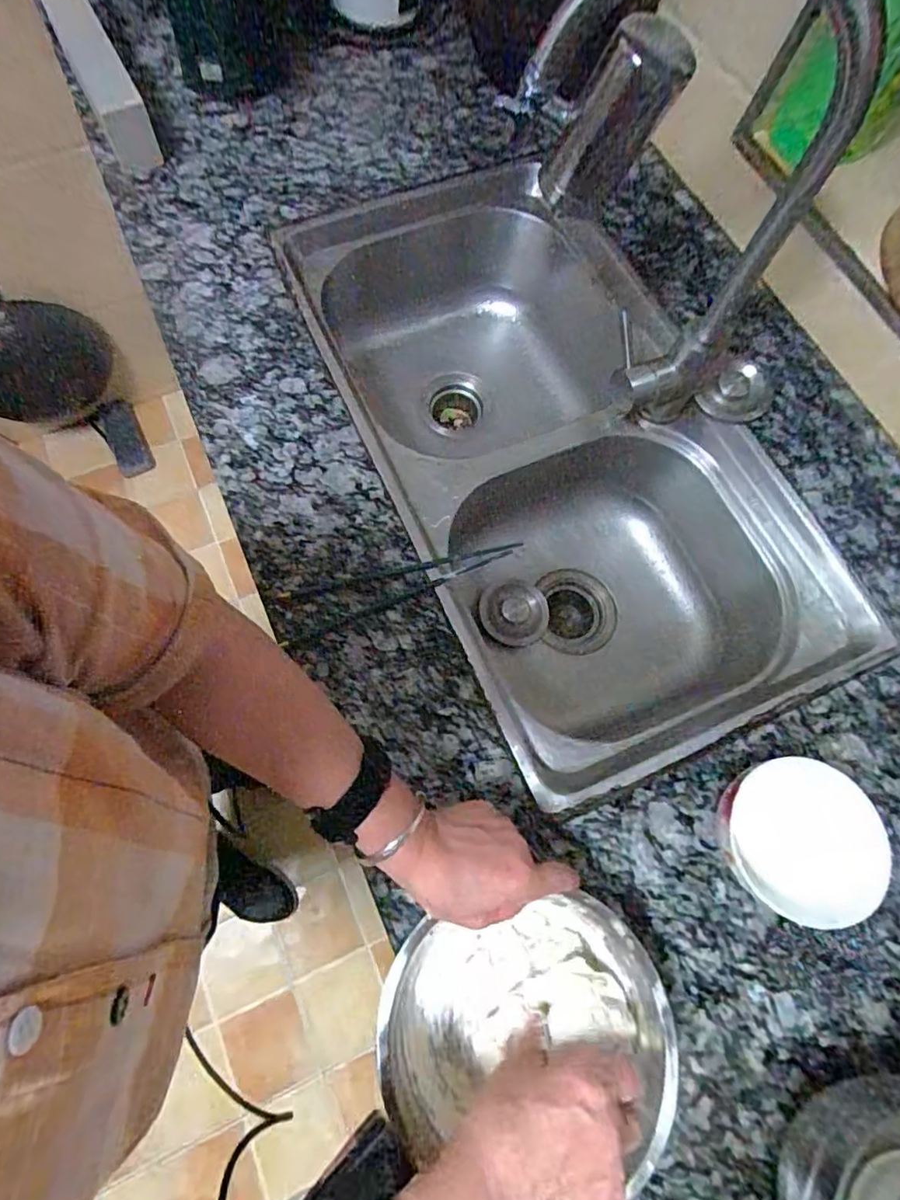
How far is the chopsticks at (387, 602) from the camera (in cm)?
56.1
